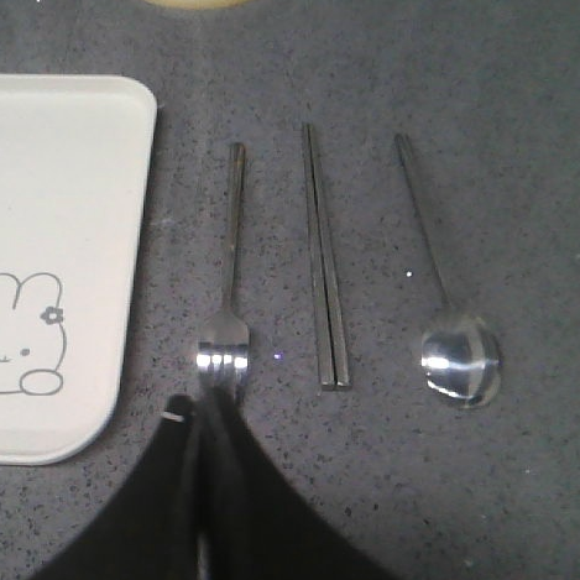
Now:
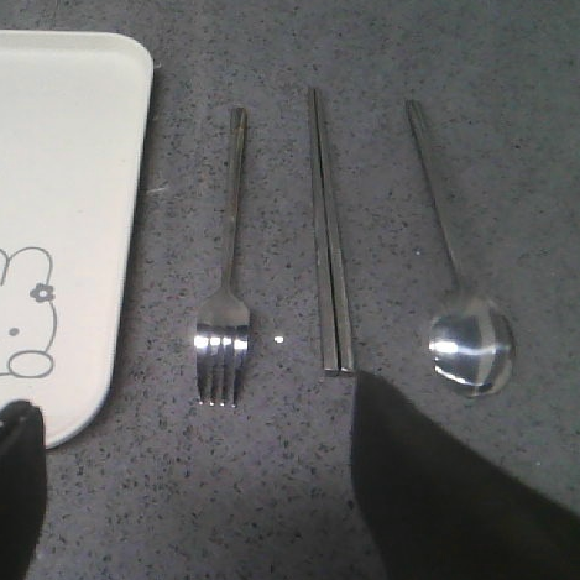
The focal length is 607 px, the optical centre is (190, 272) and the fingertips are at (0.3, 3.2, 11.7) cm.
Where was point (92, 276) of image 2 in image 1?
[99, 299]
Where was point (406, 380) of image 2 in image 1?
[399, 393]
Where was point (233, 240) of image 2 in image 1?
[233, 265]
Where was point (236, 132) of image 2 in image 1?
[235, 165]
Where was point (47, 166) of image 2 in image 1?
[57, 198]
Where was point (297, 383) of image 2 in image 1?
[295, 398]
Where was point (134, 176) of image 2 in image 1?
[138, 206]
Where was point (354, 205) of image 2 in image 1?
[347, 231]
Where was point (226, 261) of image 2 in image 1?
[227, 284]
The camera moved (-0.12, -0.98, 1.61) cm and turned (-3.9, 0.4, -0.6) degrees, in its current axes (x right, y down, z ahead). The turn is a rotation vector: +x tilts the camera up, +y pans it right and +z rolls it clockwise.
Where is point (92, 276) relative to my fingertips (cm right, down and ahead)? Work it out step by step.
Match in image 1: (99, 299)
Lens distortion: small
Without the rotation = (99, 299) rotated by (3.9, -0.4, 0.6) degrees = (95, 257)
Shift in y = 257 - 276 = -19 px
Pixels from centre = 257 - 272 = -15 px
Depth = (focal length × move down - pixels from centre × move ahead) / shift = (607 × (-0.98) - (-15) × 1.61) / (-19) = (-594.86 - (-24.15)) / (-19) = -570.71 / (-19) = 30.0 cm
Right of the camera = (x - centre x) × depth / focal length = (92 - 190) × 30.0 / 607 = -4.8 cm
Down from the camera = (y - centre y) × depth / focal length = (276 - 272) × 30.0 / 607 = 0.2 cm
Offset = (right, down, depth) - fingertips = (-4.8, 0.2, 30.0) - (0.3, 3.2, 11.7) = (-5.1, -3.0, 18.3) cm
If I closed now, would that point be between the fingertips? no
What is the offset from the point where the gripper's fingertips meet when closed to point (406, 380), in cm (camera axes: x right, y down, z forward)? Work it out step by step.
Match in image 1: (399, 393)
Lens distortion: small
Without the rotation = (399, 393) rotated by (3.9, -0.4, 0.6) degrees = (391, 352)
Shift in y = 352 - 380 = -28 px
Pixels from centre = 352 - 272 = 80 px
Depth = (focal length × move down - pixels from centre × move ahead) / shift = (607 × (-0.98) - 80 × 1.61) / (-28) = (-594.86 - 128.8) / (-28) = -723.66 / (-28) = 25.8 cm
Right of the camera = (x - centre x) × depth / focal length = (406 - 190) × 25.8 / 607 = 9.2 cm
Down from the camera = (y - centre y) × depth / focal length = (380 - 272) × 25.8 / 607 = 4.6 cm
Offset = (right, down, depth) - fingertips = (9.2, 4.6, 25.8) - (0.3, 3.2, 11.7) = (8.9, 1.4, 14.1) cm
If I closed now, would that point be between the fingertips? no
